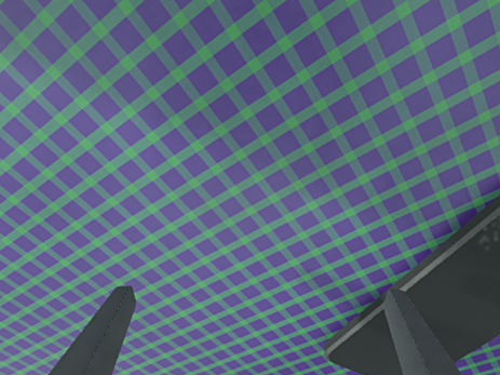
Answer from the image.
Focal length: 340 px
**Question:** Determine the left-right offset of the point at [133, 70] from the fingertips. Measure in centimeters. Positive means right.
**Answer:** -4.4

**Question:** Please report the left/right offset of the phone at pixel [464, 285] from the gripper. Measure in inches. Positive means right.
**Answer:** 3.8

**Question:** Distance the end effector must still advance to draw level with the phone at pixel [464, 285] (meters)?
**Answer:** 0.030

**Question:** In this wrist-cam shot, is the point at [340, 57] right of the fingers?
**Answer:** yes

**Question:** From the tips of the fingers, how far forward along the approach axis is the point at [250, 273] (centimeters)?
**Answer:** 4.2

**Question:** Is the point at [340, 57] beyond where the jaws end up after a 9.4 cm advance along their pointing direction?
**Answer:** no

